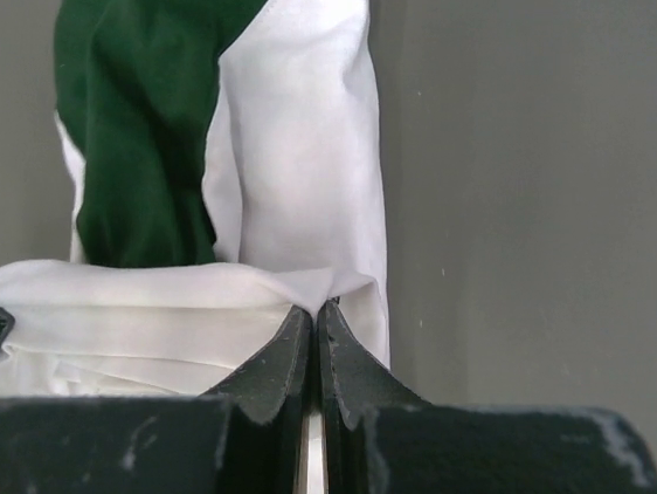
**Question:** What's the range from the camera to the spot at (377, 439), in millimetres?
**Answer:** 32 millimetres.

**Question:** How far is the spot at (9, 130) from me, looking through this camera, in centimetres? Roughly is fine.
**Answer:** Depth: 25 centimetres.

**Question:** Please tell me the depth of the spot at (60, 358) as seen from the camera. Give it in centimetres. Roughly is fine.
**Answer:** 18 centimetres from the camera.

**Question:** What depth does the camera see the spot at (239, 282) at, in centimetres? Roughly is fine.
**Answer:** About 15 centimetres from the camera.

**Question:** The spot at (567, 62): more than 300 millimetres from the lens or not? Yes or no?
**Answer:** No

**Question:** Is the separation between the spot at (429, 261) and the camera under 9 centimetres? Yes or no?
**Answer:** No

